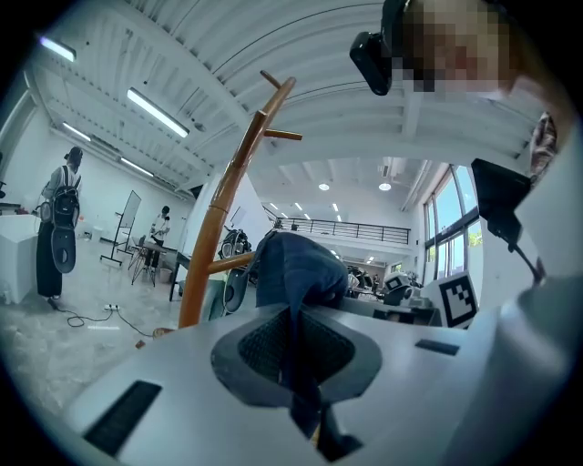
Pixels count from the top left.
Question: Which is closer: the surface at (231, 121), the surface at (204, 249)?
Answer: the surface at (204, 249)

Question: Which one's nearer, the surface at (373, 207) or the surface at (334, 143)?
Answer: the surface at (334, 143)

Question: Which of the two, the surface at (359, 166) or the surface at (235, 121), is further from the camera?
Answer: the surface at (359, 166)

Question: Report the point-to-point distance between the surface at (414, 184) and the surface at (359, 166).
Answer: approx. 7.6 feet

